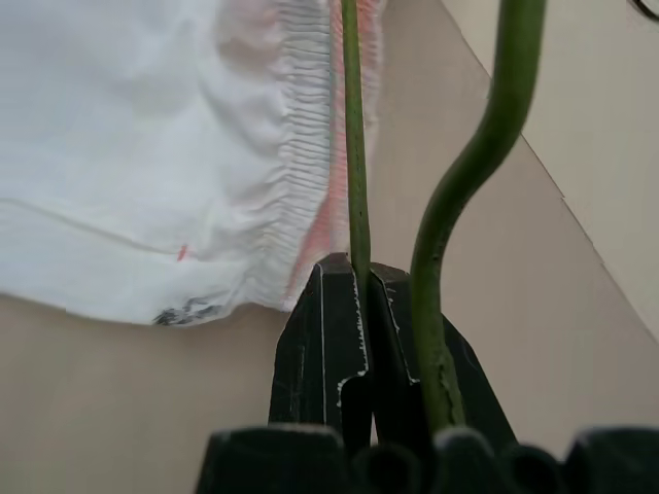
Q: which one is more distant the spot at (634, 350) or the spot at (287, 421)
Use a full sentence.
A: In terms of distance to the camera, between the spot at (634, 350) and the spot at (287, 421) the larger belongs to the spot at (634, 350).
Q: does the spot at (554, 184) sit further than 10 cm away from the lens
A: Yes.
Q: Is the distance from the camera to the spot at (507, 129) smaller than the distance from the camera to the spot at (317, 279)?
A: Yes.
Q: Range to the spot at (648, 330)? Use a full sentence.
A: Along the camera's viewing axis, the spot at (648, 330) is 32.3 cm out.
